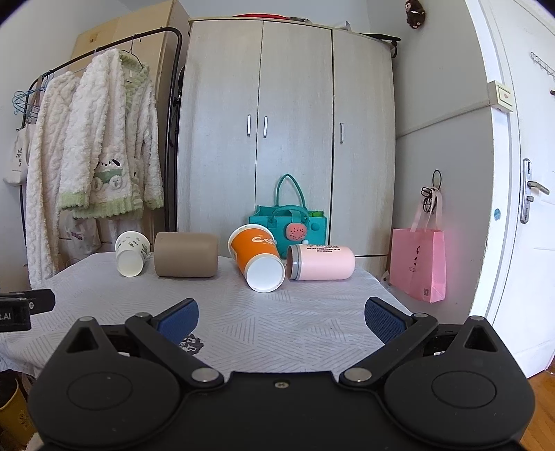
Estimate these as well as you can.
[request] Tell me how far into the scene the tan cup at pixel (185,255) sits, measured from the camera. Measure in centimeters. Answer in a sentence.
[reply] Along the camera's viewing axis, the tan cup at pixel (185,255) is 38.6 cm out.
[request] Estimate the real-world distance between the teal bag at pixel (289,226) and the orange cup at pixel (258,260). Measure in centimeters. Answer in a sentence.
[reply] From the teal bag at pixel (289,226) to the orange cup at pixel (258,260) it is 57.9 cm.
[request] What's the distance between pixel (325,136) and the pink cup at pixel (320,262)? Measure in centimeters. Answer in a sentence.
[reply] As the crow flies, pixel (325,136) to the pink cup at pixel (320,262) is 86.2 cm.
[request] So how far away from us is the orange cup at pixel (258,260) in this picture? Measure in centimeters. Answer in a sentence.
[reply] The z-distance from the camera to the orange cup at pixel (258,260) is 36.7 cm.
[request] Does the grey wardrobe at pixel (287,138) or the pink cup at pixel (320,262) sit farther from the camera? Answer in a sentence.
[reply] Seen from the camera, of the grey wardrobe at pixel (287,138) and the pink cup at pixel (320,262) the further one is the grey wardrobe.
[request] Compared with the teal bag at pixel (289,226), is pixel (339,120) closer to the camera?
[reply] no
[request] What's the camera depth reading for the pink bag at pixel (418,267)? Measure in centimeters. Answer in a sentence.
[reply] The distance between the lens and the pink bag at pixel (418,267) is 88.6 cm.
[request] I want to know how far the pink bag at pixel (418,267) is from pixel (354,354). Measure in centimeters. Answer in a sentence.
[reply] The segment joining the pink bag at pixel (418,267) and pixel (354,354) has a length of 79.3 cm.
